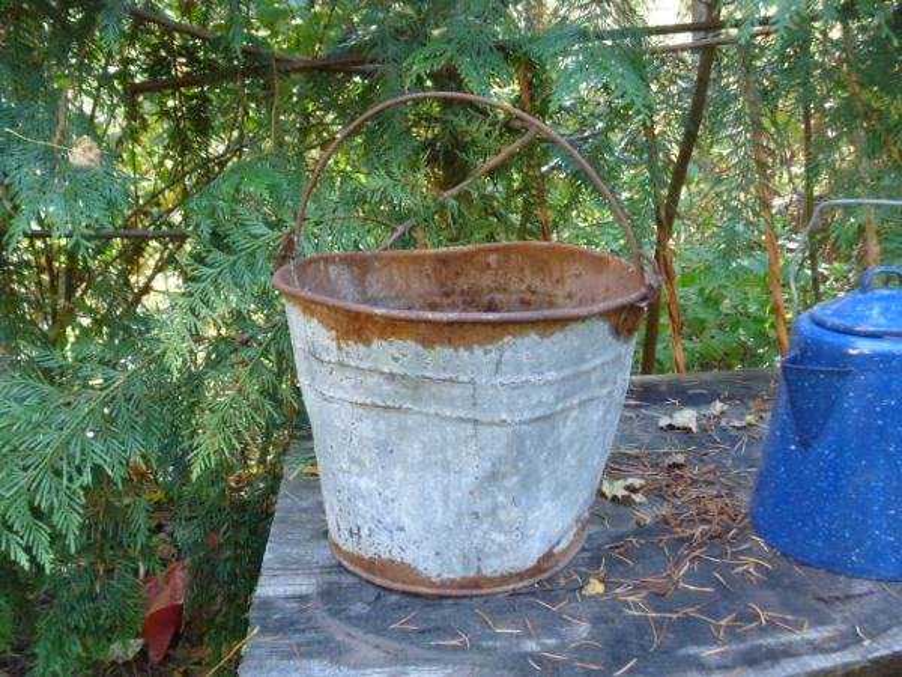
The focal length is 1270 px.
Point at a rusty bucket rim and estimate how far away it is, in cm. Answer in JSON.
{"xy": [465, 316], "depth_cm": 84.2}
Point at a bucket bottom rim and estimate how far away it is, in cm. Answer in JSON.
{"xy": [459, 584], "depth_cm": 93.3}
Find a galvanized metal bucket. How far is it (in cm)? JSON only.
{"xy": [465, 394], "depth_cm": 87.3}
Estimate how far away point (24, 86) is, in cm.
109.3
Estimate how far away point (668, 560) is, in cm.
98.1
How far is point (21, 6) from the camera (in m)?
1.10
